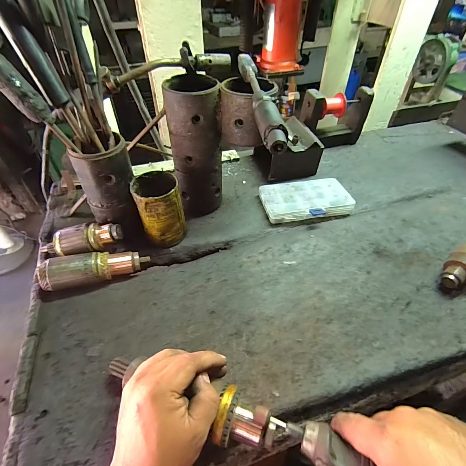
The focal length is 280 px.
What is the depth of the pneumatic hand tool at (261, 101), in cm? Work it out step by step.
Edge pixels: (244, 53), (279, 152)
Real size across the view ≈ 14.4 cm
Apparent size = √((279 - 244)² + (152 - 53)²) = 105 px
Distance = focal length · real size / apparent size = 280 · 14.4 / 105 = 38.4 cm
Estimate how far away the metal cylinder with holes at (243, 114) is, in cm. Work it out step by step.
Edge pixels: (239, 76), (239, 147)
Real size across the view ≈ 11.4 cm
Apparent size = 147 - 76 = 71 px
Distance = focal length · real size / apparent size = 280 · 11.4 / 71 = 45.0 cm
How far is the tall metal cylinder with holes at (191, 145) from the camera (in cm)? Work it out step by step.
Edge pixels: (188, 73), (203, 215)
Real size across the view ≈ 26.2 cm
Apparent size = √((203 - 188)² + (215 - 73)²) = 143 px
Distance = focal length · real size / apparent size = 280 · 26.2 / 143 = 51.3 cm
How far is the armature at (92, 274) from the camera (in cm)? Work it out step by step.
Edge pixels: (35, 277), (150, 258)
Real size across the view ≈ 18.2 cm
Apparent size = √((150 - 35)² + (277 - 258)²) = 117 px
Distance = focal length · real size / apparent size = 280 · 18.2 / 117 = 43.6 cm
